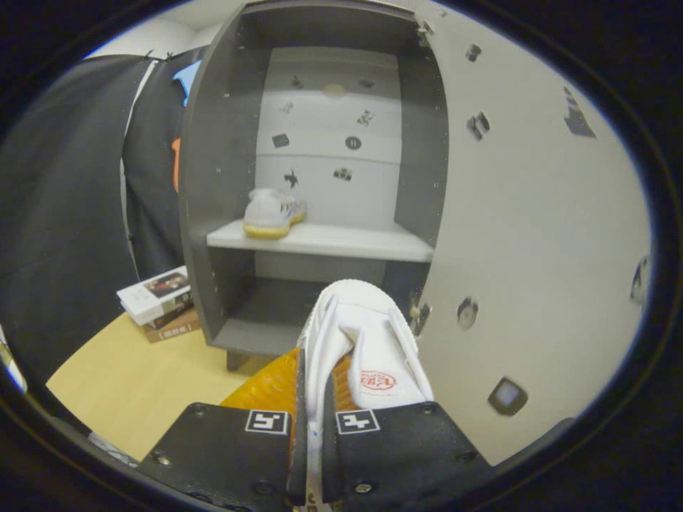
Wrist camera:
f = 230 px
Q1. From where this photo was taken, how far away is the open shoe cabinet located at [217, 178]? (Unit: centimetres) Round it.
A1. About 32 centimetres

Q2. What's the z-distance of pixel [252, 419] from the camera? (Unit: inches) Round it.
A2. About 2 inches

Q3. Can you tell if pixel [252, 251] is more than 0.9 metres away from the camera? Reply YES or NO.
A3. NO

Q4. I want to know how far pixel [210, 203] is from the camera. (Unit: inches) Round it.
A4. About 12 inches

